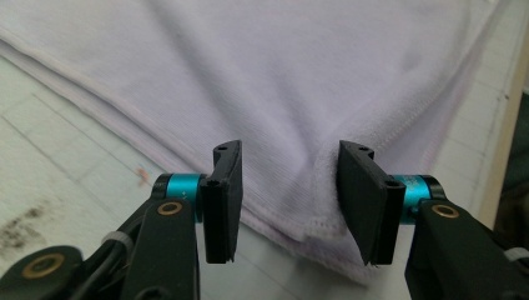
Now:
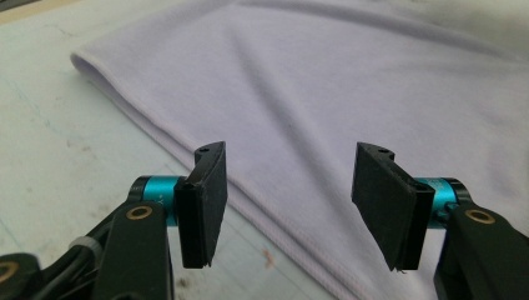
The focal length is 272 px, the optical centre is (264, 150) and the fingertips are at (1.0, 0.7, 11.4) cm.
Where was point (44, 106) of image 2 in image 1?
out of view
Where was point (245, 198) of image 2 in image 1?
[129, 123]
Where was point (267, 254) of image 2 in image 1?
[142, 173]
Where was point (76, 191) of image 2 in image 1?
out of view
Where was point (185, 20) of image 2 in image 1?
out of view
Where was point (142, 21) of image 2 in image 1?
out of view
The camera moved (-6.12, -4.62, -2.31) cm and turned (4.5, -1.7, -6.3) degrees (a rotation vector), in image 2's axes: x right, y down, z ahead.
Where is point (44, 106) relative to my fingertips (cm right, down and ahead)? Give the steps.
Match in image 1: out of view, so can't triangulate
Estimated depth ~ 21.8 cm
Right of the camera ~ -17.9 cm
Down from the camera ~ -3.5 cm
Offset = (right, down, depth) - fingertips = (-17.9, -3.5, 21.8) - (1.0, 0.7, 11.4) = (-18.9, -4.2, 10.4) cm
Between the fingers? no
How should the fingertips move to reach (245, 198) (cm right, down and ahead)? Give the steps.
Match in image 1: (129, 123)
Lens distortion: small
Corrected for the turn = (129, 123) rotated by (-4.5, 1.7, 6.3) degrees = (142, 131)
Disparity in x = 142 - 245 = -103 px
Pixels from centre = 142 - 264 = -122 px
Depth = (focal length * move right - pixels from centre * move ahead) / disparity = (272 * (-6.12) - (-122) * (-2.31)) / (-103) = (-1664.64 - 281.82) / (-103) = -1946.46 / (-103) = 18.9 cm
Right of the camera = (x - centre x) * depth / focal length = (245 - 264) * 18.9 / 272 = -1.3 cm
Down from the camera = (y - centre y) * depth / focal length = (198 - 150) * 18.9 / 272 = 3.3 cm
Offset = (right, down, depth) - fingertips = (-1.3, 3.3, 18.9) - (1.0, 0.7, 11.4) = (-2.3, 2.6, 7.5) cm
Between the fingers? no
